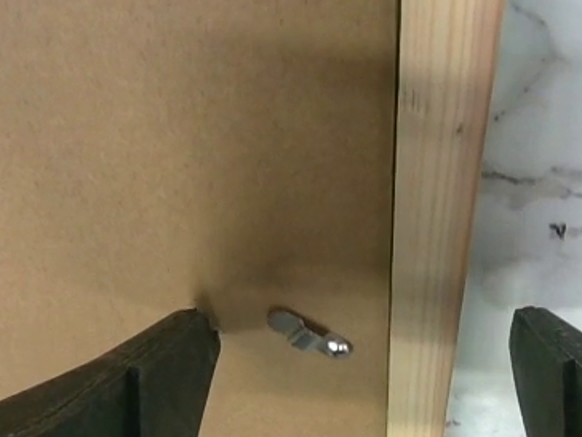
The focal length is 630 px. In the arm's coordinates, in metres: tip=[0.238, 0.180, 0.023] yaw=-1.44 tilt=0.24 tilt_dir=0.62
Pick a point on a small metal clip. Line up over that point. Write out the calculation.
Small metal clip: at (306, 336)
Spot straight below the gripper: (362, 316)
Error right in the image ≈ -0.014 m
Error up in the image ≈ -0.008 m
Image right, in the arm's axes = (cos(yaw), sin(yaw)) = (cos(-1.44), sin(-1.44)) = (0.130, -0.991)
Image up, in the arm's axes = (-sin(yaw), cos(yaw)) = (0.991, 0.130)
Move = error right × image right + error up × image up = -0.014 × (0.130, -0.991) + (-0.008) × (0.991, 0.130) = (-0.010, 0.013) m
Goal = tip + move = (0.238, 0.180) + (-0.010, 0.013) = (0.228, 0.193) m
Distance to move = √((-0.010)² + 0.013²) = 0.016 m
Lined up before moving (within 0.02 m)? 0.016 < 0.02, so yes
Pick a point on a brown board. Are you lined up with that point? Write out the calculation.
Brown board: at (135, 48)
Spot straight below the gripper: (362, 316)
Error right in the image ≈ -0.040 m
Error up in the image ≈ 0.065 m
Image right, in the arm's axes = (cos(yaw), sin(yaw)) = (cos(-1.44), sin(-1.44)) = (0.130, -0.991)
Image up, in the arm's axes = (-sin(yaw), cos(yaw)) = (0.991, 0.130)
Move = error right × image right + error up × image up = -0.040 × (0.130, -0.991) + 0.065 × (0.991, 0.130) = (0.059, 0.048) m
Goal = tip + move = (0.238, 0.180) + (0.059, 0.048) = (0.297, 0.228) m
Distance to move = √(0.059² + 0.048²) = 0.076 m
Lined up (within 0.02 m)? 0.076 ≥ 0.02, so no
